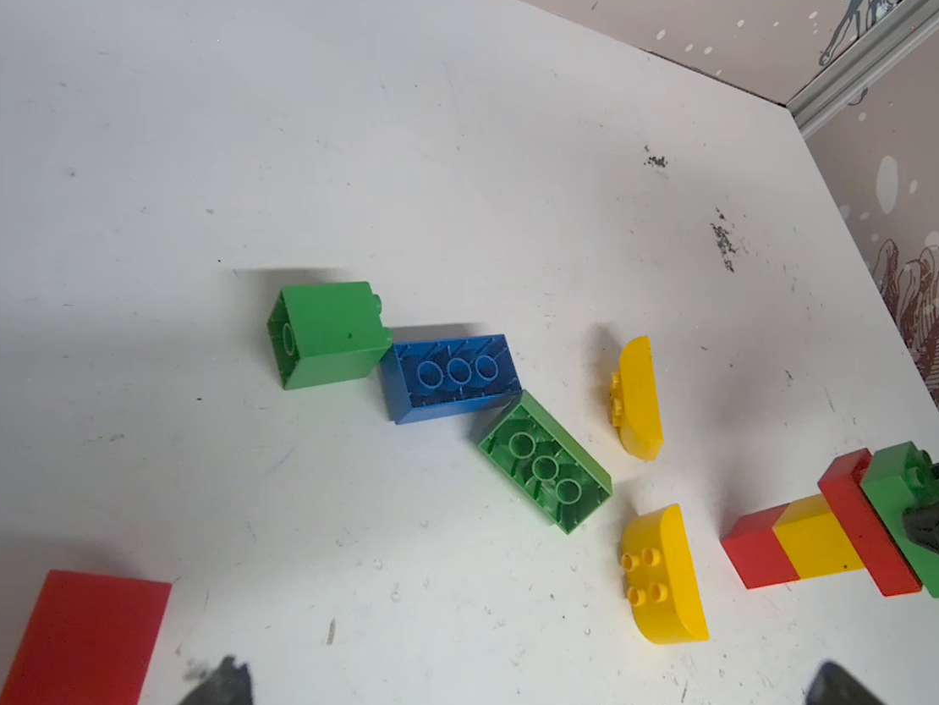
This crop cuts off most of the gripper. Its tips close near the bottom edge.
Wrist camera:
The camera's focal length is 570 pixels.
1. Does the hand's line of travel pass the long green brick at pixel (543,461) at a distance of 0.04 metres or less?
No.
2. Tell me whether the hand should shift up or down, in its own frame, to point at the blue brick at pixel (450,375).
For pointing at the blue brick at pixel (450,375), the required vertical shift in the gripper's own frame is down.
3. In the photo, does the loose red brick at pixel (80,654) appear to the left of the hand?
Yes.
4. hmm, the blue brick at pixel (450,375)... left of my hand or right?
I'm going with left.
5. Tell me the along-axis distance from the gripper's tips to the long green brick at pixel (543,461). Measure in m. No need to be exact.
About 0.17 metres along the axis.
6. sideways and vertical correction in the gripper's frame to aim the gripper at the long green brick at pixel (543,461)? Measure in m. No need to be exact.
It's 0.01 metres right and 0.08 metres down.
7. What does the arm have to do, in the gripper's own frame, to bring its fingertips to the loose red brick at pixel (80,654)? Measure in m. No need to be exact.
Move 0.12 metres left, 0.05 metres down and 0.04 metres forward.
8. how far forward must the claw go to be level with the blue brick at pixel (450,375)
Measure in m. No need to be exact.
0.18 metres from the fingertips.
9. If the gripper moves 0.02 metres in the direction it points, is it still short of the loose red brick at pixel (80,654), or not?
Yes.
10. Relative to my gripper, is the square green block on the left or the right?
The square green block? left.
